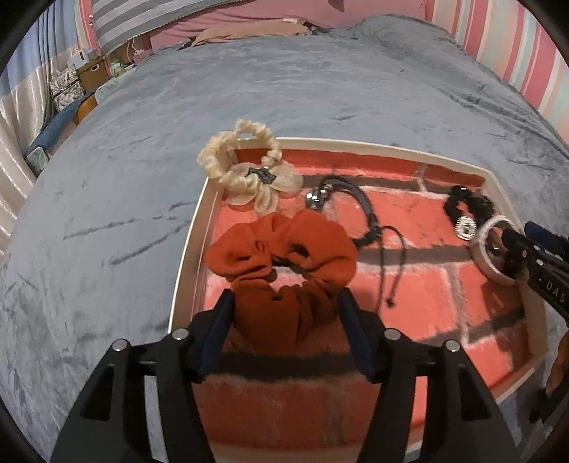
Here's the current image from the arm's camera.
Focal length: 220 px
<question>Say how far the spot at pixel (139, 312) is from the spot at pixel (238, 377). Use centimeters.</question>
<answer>9.0 cm.</answer>
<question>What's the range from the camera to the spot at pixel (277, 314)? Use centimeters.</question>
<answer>10.9 cm.</answer>
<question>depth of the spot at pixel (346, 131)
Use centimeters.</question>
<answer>24.8 cm.</answer>
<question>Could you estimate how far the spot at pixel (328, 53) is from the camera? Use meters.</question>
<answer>0.519 m.</answer>
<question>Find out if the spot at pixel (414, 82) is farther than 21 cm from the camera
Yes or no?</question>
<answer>Yes.</answer>
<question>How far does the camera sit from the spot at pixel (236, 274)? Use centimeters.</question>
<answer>12.5 cm.</answer>
